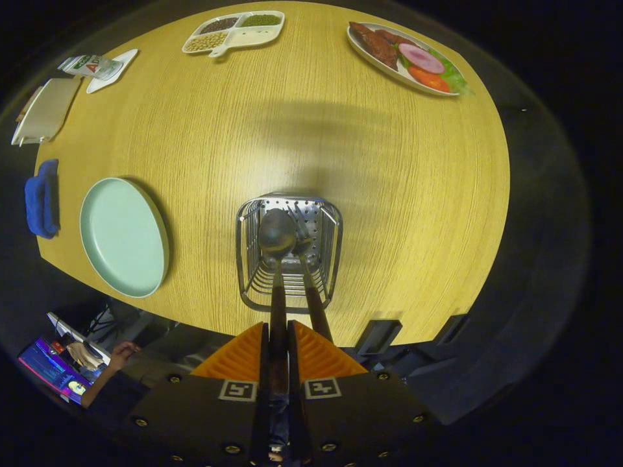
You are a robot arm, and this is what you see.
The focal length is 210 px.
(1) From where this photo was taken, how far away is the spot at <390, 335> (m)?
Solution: 0.292m
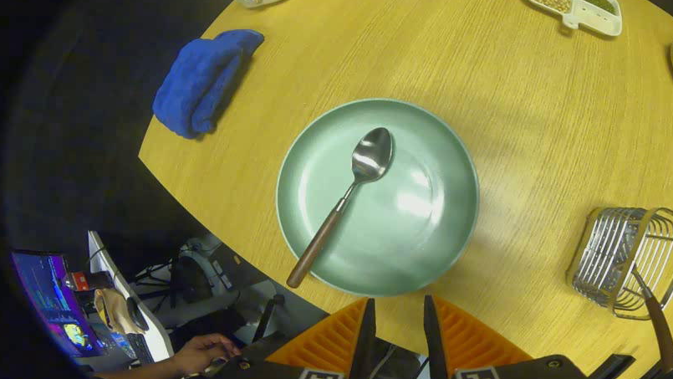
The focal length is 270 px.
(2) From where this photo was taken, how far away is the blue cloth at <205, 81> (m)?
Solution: 0.316m
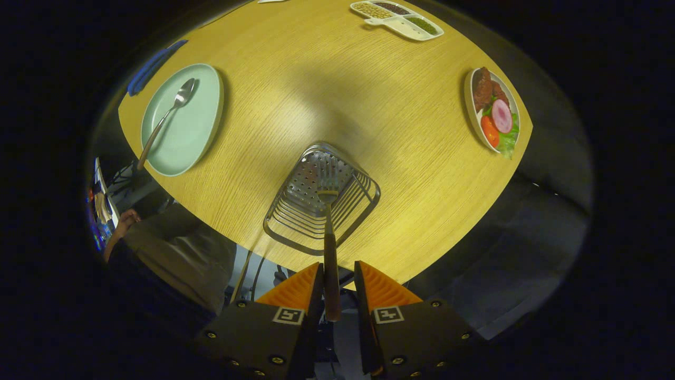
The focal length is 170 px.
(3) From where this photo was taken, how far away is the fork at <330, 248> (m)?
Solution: 0.151m
